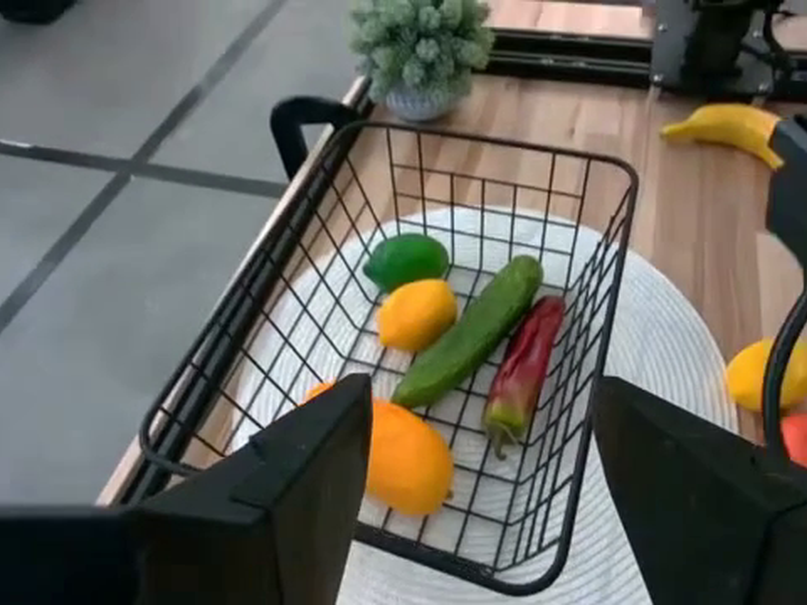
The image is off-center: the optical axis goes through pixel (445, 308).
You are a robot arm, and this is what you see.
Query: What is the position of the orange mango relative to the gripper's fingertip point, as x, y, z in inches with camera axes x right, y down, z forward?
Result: -1.4, 2.9, 8.9
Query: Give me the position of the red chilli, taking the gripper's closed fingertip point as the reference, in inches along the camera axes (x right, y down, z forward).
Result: 1.8, 0.8, 10.8
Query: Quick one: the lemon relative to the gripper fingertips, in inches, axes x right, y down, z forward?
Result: -1.3, -0.5, 11.7
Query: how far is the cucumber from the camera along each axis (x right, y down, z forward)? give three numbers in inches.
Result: 0.9, 0.7, 15.9
